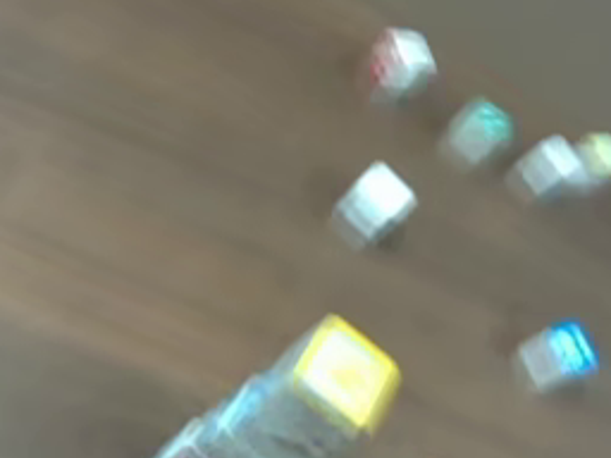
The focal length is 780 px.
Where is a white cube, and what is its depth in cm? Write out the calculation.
Position in the image: (373, 208)
Edges: (344, 236), (401, 179)
Size in pixels = √((401 - 344)² + (236 - 179)²) = 81 px
True size ≈ 5.0 cm
Distance from the camera = focal length · true size / size in pixels = 780 · 5.0 / 81 = 48.1 cm
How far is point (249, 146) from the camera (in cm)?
49.6
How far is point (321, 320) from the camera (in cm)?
45.9
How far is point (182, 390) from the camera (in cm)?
40.3
